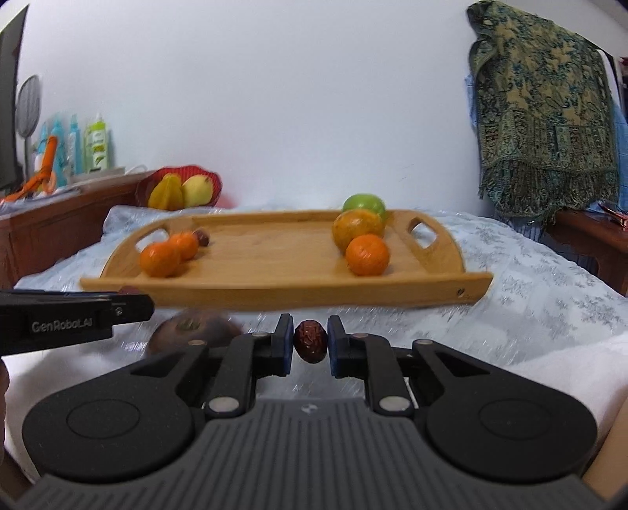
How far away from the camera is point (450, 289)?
213 millimetres

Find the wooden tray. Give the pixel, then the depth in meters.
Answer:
[283,292], 0.215 meters

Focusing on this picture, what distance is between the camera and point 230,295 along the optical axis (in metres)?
0.218

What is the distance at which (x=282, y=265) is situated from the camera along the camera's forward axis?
0.295 meters

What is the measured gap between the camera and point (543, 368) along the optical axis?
12.0cm

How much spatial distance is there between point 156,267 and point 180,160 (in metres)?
0.636

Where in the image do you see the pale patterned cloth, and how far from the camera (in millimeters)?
[542, 275], 262 millimeters

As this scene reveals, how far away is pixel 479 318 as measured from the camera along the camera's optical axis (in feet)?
0.663

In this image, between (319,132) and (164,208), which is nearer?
(164,208)

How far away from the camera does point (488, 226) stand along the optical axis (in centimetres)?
49.1

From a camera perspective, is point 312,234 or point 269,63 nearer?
point 312,234

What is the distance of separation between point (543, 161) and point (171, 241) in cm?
84.9

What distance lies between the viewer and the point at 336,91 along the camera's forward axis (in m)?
0.688

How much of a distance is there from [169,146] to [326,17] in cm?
58.5

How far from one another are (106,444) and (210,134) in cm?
83.2

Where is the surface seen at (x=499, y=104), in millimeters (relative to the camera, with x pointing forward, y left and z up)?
(601, -511, 399)

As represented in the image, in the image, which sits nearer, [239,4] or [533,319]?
[533,319]

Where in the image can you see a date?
[202, 236]

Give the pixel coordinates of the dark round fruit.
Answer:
(194, 334)

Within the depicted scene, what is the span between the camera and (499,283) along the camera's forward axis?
0.251 metres

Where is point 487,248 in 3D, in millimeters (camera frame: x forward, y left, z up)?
(340, -234, 3)
